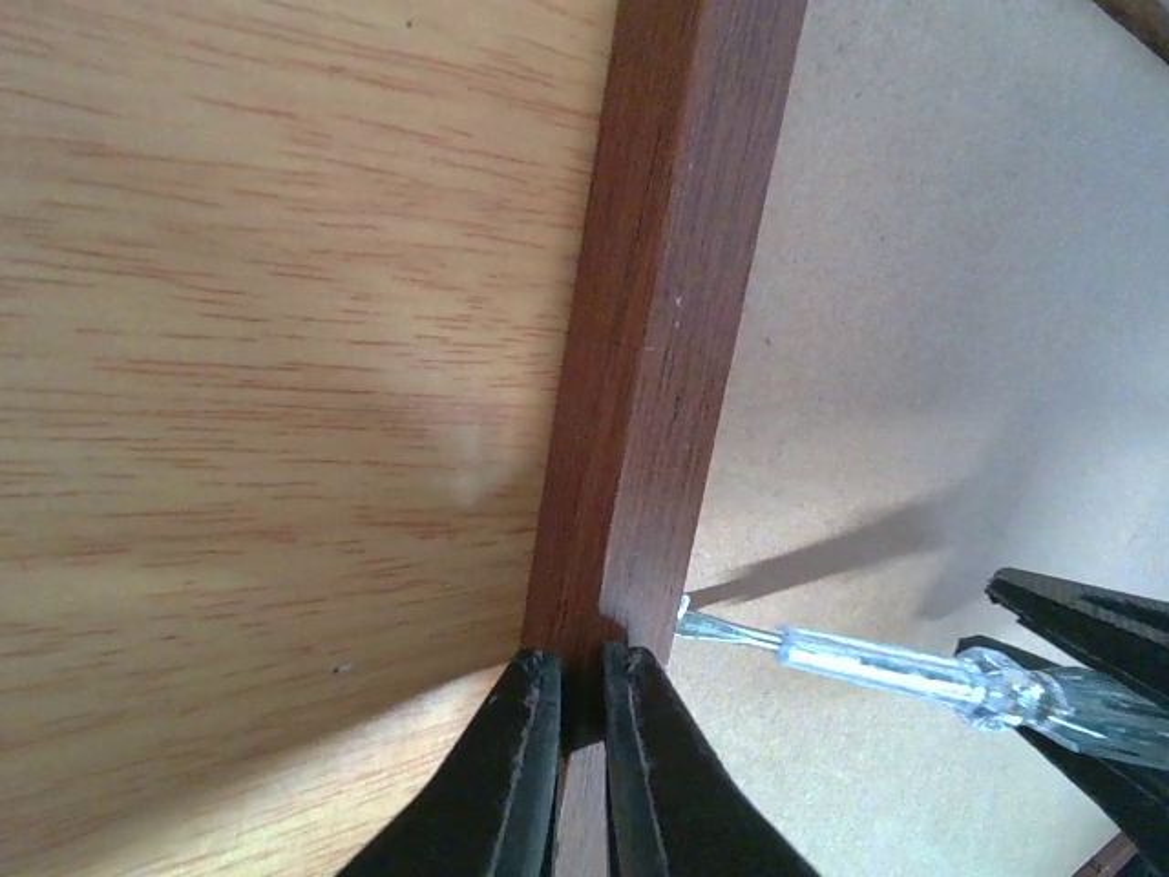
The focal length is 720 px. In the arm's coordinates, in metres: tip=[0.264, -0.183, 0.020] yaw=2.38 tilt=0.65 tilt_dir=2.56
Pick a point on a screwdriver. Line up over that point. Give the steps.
Screwdriver: pixel (1073, 704)
Where the gripper would land: (583, 686)
Offset right in the image: about 0.078 m
Offset up in the image: about -0.020 m
Image right, in the arm's axes = (cos(yaw), sin(yaw)) = (cos(2.38), sin(2.38)) = (-0.724, 0.690)
Image up, in the arm's axes = (-sin(yaw), cos(yaw)) = (-0.690, -0.724)
Move = offset right * image right + offset up * image up = 0.078 * (-0.724, 0.690) + (-0.020) * (-0.690, -0.724) = (-0.043, 0.068) m
New position = tip + move = (0.264, -0.183) + (-0.043, 0.068) = (0.221, -0.115) m
Distance to move = sqrt((-0.043)^2 + 0.068^2) = 0.080 m
Lined up before the move (within 0.02 m)? 0.080 >= 0.02, so no
